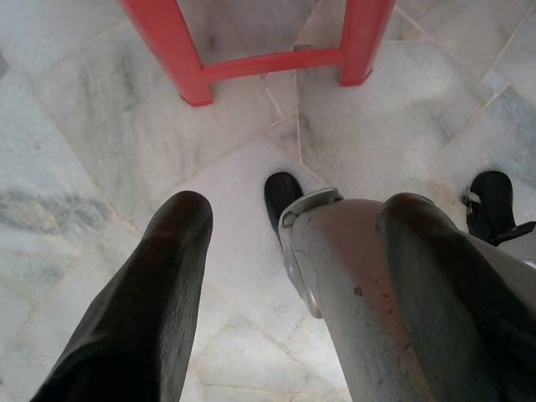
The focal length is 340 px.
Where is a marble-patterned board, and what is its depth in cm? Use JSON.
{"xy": [369, 137], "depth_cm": 61.0}
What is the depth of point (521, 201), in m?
0.61
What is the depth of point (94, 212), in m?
0.64
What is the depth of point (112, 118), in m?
0.62
